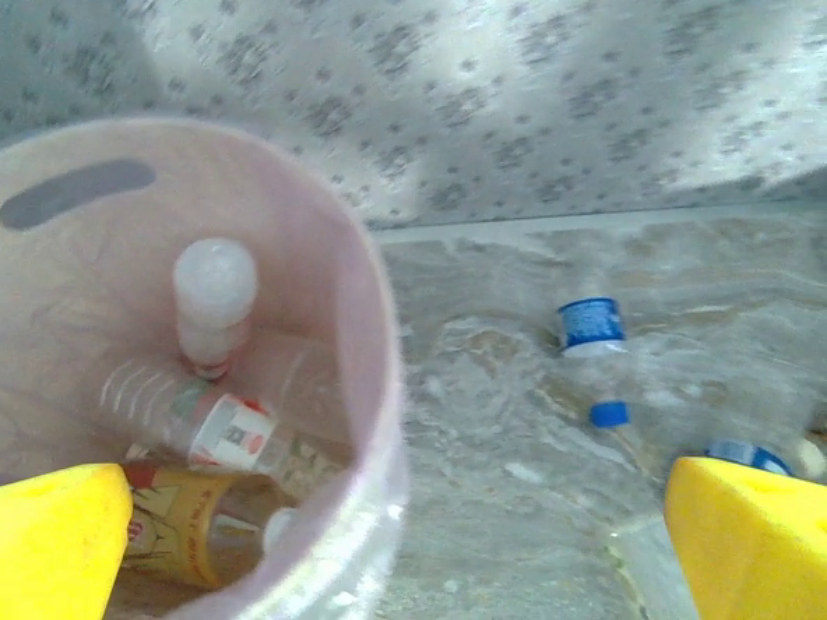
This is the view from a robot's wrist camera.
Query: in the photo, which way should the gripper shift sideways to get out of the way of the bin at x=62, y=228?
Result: Right
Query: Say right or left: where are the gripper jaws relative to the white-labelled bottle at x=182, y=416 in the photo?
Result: Right
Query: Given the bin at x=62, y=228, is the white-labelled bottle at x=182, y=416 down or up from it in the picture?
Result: Down
